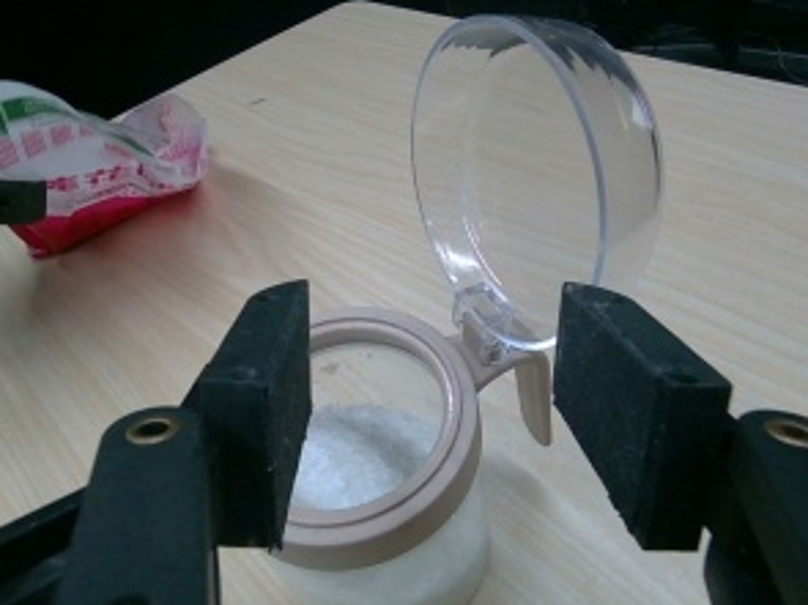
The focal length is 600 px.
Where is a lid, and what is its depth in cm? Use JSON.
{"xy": [535, 132], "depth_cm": 15.7}
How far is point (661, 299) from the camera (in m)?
0.298
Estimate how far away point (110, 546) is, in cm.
5.2
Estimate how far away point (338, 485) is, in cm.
18.1
